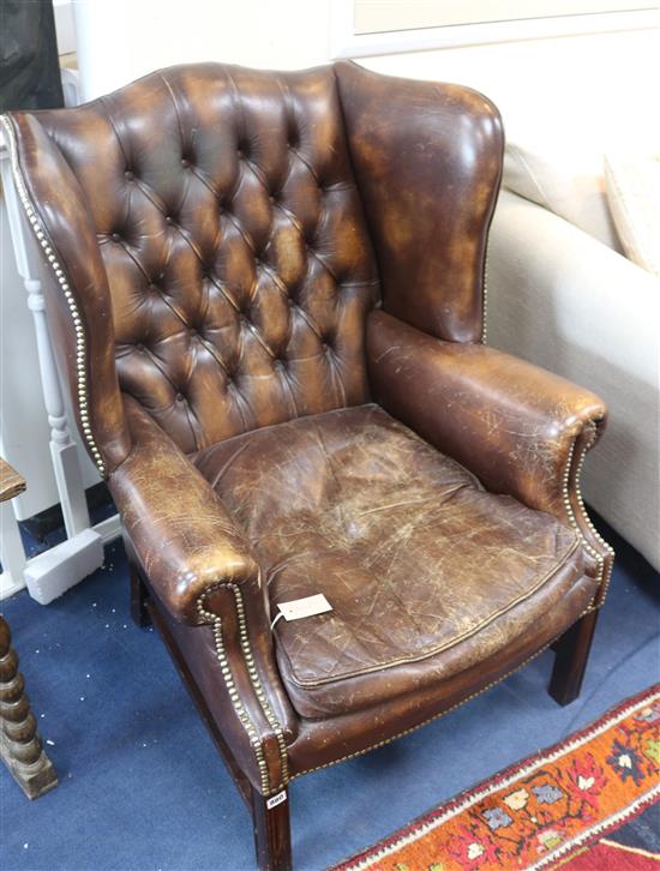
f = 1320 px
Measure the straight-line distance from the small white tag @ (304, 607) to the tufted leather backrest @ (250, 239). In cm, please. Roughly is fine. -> About 65 centimeters, straight-line.
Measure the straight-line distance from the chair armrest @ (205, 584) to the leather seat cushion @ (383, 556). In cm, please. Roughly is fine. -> About 36 centimeters, straight-line.
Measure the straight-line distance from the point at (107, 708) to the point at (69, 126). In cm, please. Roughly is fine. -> About 92 centimeters, straight-line.
